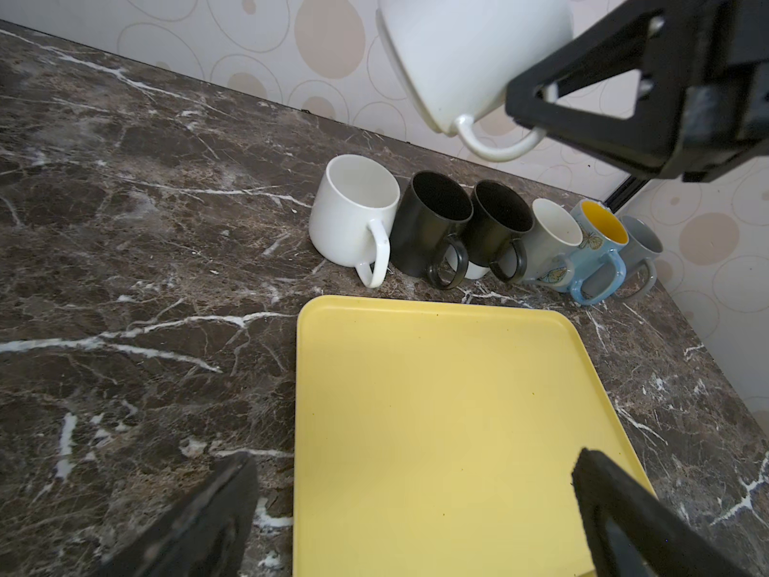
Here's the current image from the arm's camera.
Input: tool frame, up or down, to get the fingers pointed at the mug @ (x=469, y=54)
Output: up
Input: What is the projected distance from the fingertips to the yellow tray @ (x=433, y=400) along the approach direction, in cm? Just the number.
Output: 18.6
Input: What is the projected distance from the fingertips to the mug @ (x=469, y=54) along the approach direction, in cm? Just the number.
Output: 12.5
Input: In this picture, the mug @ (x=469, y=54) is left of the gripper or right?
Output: right
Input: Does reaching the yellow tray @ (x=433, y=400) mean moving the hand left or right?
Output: right
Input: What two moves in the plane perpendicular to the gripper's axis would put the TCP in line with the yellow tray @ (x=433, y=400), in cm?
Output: 2.0 right and 15.6 down
